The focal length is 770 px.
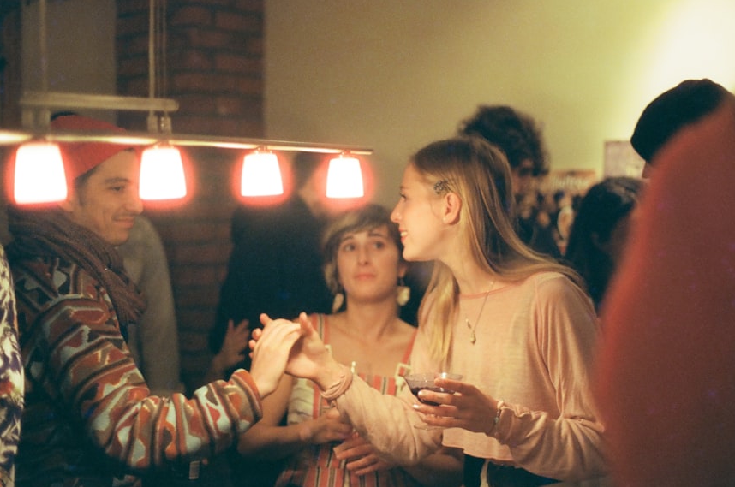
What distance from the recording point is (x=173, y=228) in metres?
3.87

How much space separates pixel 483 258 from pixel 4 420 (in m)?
1.13

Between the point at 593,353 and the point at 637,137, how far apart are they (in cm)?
57

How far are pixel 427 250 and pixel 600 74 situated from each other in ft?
5.07

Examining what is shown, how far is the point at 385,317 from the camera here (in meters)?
2.39

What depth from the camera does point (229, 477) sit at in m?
3.75

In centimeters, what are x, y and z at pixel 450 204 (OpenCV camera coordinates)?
(21, -10, 199)

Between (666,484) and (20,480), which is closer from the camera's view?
(666,484)

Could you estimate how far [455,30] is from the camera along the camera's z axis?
356 cm

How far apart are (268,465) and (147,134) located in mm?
1456

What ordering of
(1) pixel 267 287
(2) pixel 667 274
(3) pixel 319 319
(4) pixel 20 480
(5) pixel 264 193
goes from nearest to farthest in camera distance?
(2) pixel 667 274, (4) pixel 20 480, (5) pixel 264 193, (3) pixel 319 319, (1) pixel 267 287

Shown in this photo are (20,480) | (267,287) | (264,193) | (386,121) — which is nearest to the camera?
(20,480)

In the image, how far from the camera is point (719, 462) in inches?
27.8

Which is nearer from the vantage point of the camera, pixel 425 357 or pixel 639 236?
pixel 639 236

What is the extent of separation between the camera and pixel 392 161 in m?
3.81

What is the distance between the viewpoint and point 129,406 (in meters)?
1.67

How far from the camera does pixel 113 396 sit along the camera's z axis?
1675mm

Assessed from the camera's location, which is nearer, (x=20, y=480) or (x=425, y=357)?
(x=20, y=480)

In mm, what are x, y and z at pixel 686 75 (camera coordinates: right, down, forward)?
(1213, -638, 2905)

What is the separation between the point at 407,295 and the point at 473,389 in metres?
1.36

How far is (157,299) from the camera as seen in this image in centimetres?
331

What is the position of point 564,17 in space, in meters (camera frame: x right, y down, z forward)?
(0.82, -0.94, 3.19)

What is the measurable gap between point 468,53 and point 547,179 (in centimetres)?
72
